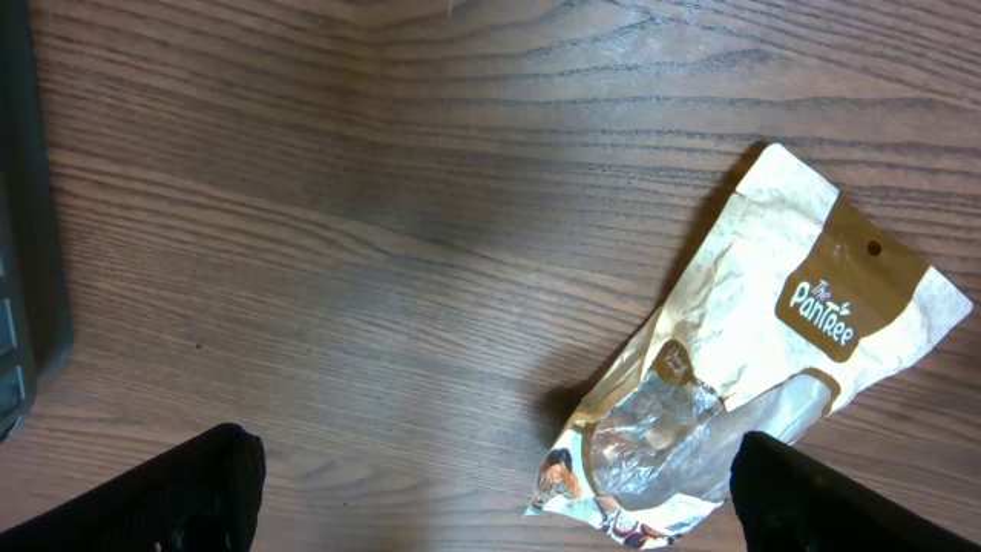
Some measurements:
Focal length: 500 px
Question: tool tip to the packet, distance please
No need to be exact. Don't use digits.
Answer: nine inches

